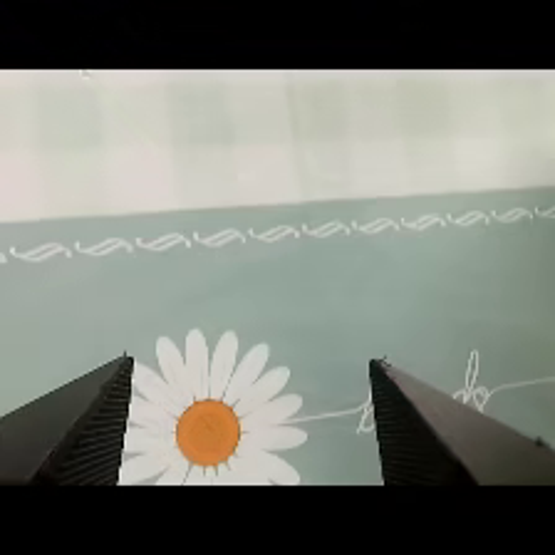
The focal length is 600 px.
**Question:** The spot at (533,221) — depth? (in m) Reply in plain English.
**Answer:** The camera is 0.422 metres from the spot at (533,221).

**Question:** How far is the spot at (412,464) away from the spot at (281,229)? (in m) Reply in plain English.
**Answer:** Just about 0.287 metres.

**Question:** Do you think the spot at (504,219) or the spot at (412,464) is closer to the camera? Reply in plain English.
**Answer:** The spot at (412,464) is closer.

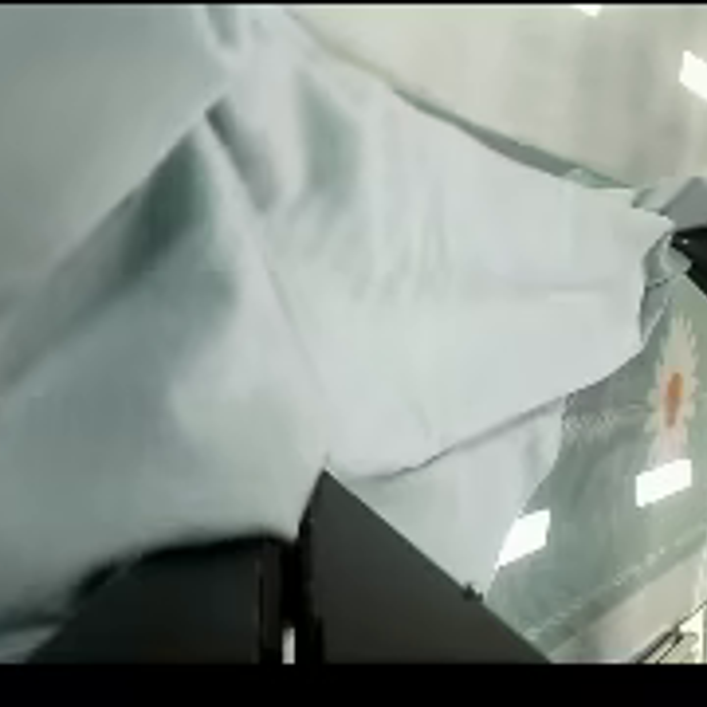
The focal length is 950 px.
**Question:** The spot at (418,64) — depth? (in m) Reply in plain English.
**Answer:** The camera is 0.356 metres from the spot at (418,64).

**Question:** How far is the spot at (661,45) away from the spot at (630,111)? (in m) Reply in plain English.
**Answer:** Just about 0.065 metres.

**Question:** Do you think the spot at (661,45) or the spot at (587,56) is closer to the camera? Reply in plain English.
**Answer:** The spot at (587,56) is closer.

